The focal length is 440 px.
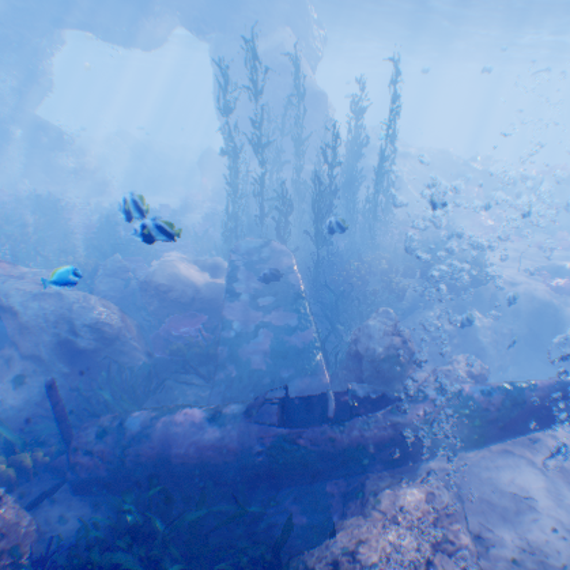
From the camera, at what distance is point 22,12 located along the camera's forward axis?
23.8 m

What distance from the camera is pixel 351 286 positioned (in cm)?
1345

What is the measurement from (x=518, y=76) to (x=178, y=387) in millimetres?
66410

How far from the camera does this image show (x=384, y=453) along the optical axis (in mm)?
6988

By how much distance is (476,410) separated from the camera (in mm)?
6784

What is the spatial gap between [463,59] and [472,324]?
139 ft

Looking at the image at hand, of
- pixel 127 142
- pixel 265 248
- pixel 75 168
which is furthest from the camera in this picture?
pixel 127 142

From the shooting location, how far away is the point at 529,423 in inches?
273

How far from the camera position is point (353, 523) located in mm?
5712

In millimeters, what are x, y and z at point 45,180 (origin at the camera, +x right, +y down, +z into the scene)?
(-13626, -6054, 26602)

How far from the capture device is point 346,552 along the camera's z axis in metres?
5.04

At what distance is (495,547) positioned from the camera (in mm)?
6040

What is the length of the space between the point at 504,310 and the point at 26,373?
48.1 ft

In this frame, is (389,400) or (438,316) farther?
(438,316)

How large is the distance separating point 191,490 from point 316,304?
7.91 metres

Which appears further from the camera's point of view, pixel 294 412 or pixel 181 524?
pixel 294 412

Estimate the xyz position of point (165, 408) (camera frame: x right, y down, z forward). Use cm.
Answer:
(-203, 215, 784)

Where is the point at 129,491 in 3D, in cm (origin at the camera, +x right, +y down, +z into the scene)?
(-220, 299, 659)

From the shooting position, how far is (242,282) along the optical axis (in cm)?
1172

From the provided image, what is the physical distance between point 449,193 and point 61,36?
1036 inches

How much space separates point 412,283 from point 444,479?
9.10 m

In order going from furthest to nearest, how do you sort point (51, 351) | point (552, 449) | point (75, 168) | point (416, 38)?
point (416, 38) → point (75, 168) → point (51, 351) → point (552, 449)
